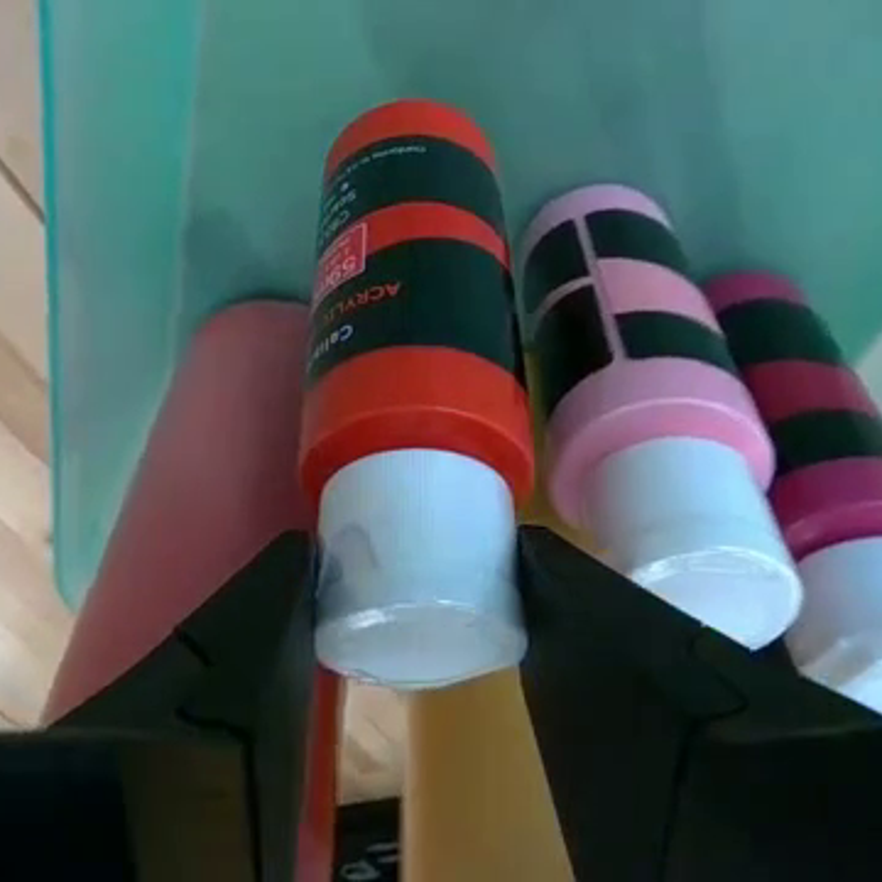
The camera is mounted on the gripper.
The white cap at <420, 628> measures 0.9 inches across.
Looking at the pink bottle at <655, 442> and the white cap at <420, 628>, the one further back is the pink bottle.
